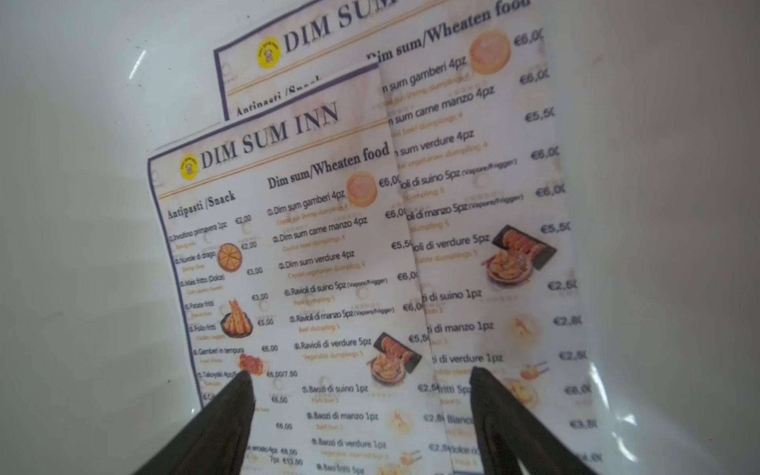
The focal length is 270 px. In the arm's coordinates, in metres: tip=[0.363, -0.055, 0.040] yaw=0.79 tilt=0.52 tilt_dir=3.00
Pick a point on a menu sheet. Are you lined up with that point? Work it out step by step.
Menu sheet: at (294, 259)
Where the gripper would land: (385, 351)
Error right in the image ≈ -0.045 m
Error up in the image ≈ 0.037 m
Image right, in the arm's axes = (cos(yaw), sin(yaw)) = (cos(0.79), sin(0.79)) = (0.704, 0.710)
Image up, in the arm's axes = (-sin(yaw), cos(yaw)) = (-0.710, 0.704)
Move = error right × image right + error up × image up = -0.045 × (0.704, 0.710) + 0.037 × (-0.710, 0.704) = (-0.058, -0.006) m
Goal = tip + move = (0.363, -0.055) + (-0.058, -0.006) = (0.305, -0.061) m
Length of the move = √((-0.058)² + (-0.006)²) = 0.058 m
Lined up (within 0.02 m)? 0.058 ≥ 0.02, so no
